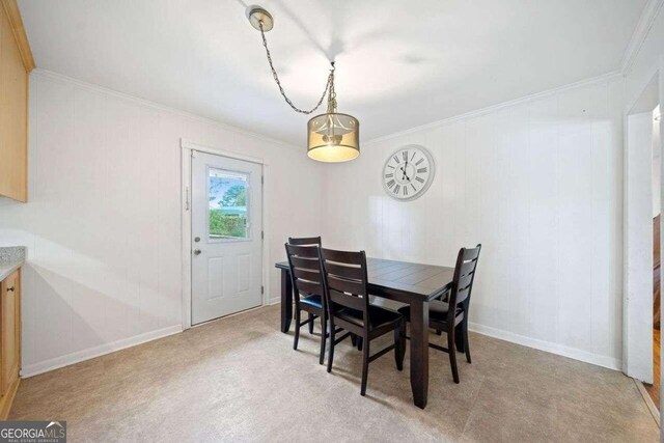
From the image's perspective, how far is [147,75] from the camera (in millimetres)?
2104

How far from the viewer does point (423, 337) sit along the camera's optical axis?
1640mm

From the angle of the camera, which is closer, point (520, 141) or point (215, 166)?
point (520, 141)

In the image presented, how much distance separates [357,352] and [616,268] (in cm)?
220

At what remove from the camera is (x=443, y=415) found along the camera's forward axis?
5.17 ft

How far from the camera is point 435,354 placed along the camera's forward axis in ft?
7.56

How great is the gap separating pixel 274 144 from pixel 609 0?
3234 millimetres

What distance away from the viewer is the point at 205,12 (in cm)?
149

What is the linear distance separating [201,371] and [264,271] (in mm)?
1595

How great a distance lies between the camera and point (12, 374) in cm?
175

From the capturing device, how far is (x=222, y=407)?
1.65m

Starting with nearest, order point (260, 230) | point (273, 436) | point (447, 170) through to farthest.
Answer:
point (273, 436)
point (447, 170)
point (260, 230)

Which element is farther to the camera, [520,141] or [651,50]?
[520,141]

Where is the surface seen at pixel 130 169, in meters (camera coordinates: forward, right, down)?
(2.46, -1.90, -0.49)

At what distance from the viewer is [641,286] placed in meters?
1.89

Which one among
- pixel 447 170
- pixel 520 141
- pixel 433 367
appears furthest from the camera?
pixel 447 170

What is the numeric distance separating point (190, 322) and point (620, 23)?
4200 millimetres

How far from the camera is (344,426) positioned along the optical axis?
1.49 metres

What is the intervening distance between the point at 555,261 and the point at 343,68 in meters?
2.48

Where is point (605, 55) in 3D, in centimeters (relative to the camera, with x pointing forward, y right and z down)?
(186, 195, -119)

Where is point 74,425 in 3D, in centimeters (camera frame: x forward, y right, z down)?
(149, -148, 117)

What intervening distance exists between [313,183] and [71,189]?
2.80 metres

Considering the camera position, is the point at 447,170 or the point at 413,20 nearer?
the point at 413,20
